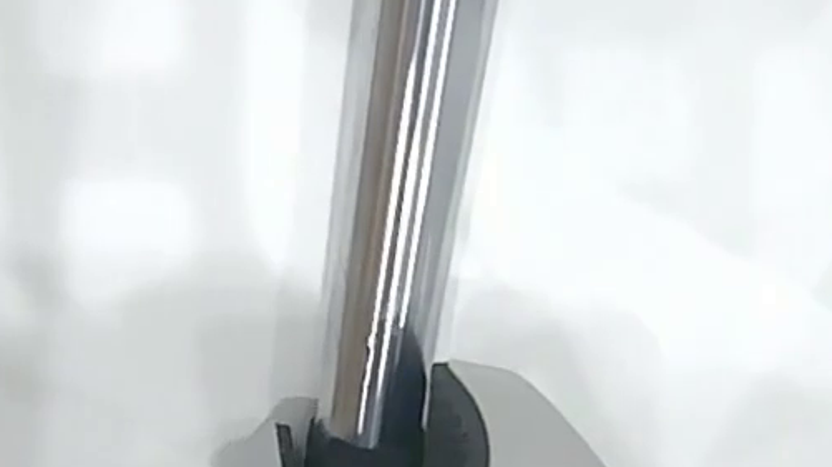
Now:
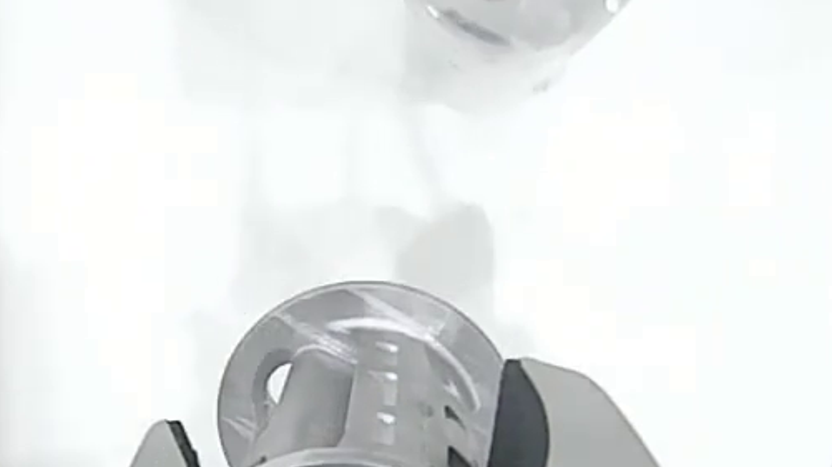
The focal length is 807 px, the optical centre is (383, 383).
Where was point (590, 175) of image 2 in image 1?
out of view
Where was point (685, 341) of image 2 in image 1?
out of view
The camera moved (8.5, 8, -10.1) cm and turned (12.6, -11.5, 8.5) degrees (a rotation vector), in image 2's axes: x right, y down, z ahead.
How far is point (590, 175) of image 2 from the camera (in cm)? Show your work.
In image 1: out of view, so can't triangulate
Depth ≈ 21.4 cm
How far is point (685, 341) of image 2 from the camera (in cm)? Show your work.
In image 1: out of view, so can't triangulate
Depth ≈ 22.4 cm
